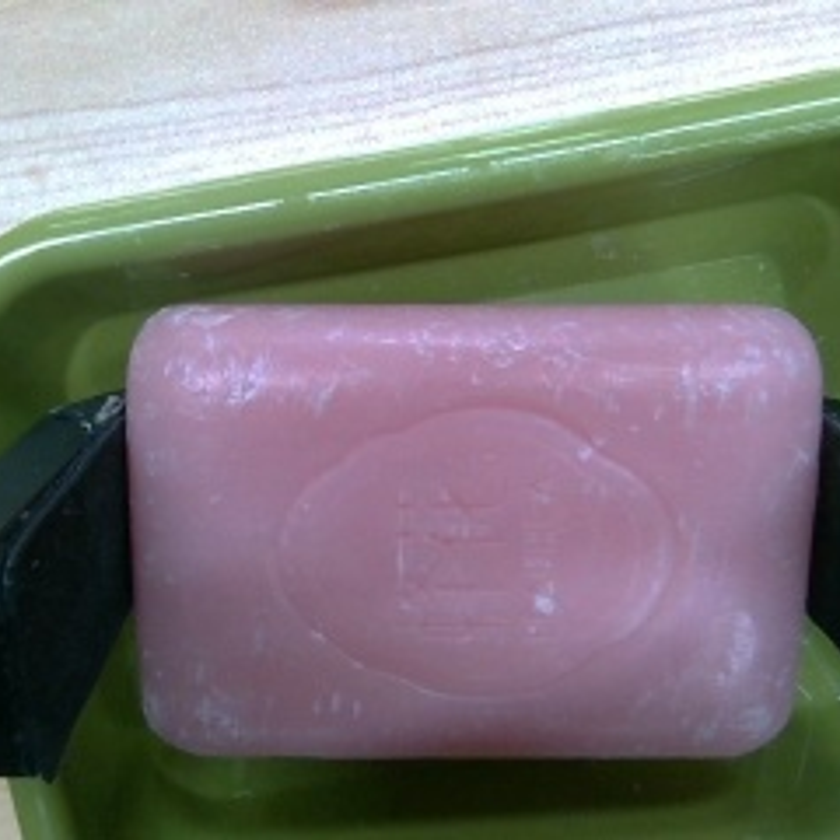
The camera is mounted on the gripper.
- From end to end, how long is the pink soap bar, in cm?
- Roughly 6.8 centimeters.
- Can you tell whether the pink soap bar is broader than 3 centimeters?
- Yes.
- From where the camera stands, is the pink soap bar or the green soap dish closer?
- The nearer one is the pink soap bar.
